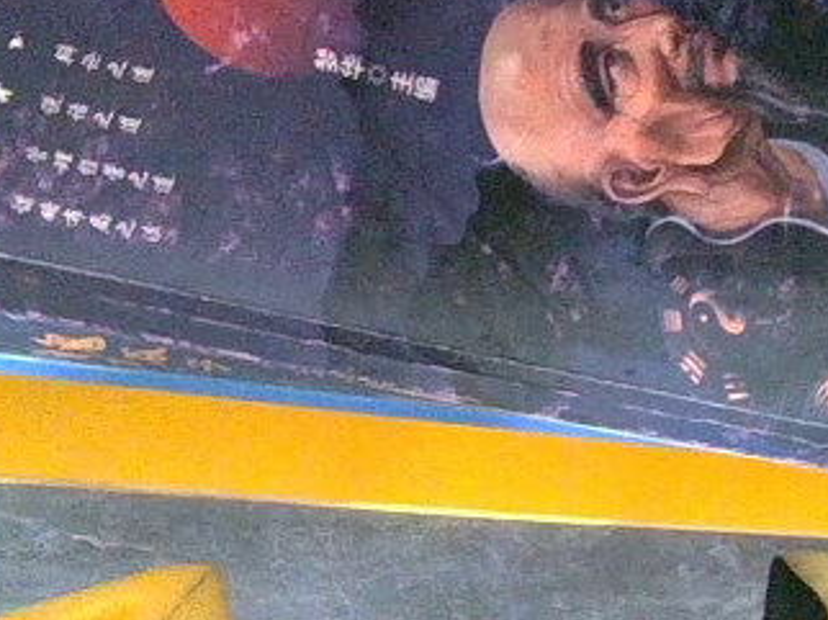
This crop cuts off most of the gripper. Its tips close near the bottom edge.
What's the distance between the gripper's fingertips and the dark book at (451,1) (cm)?
11.1 centimetres.

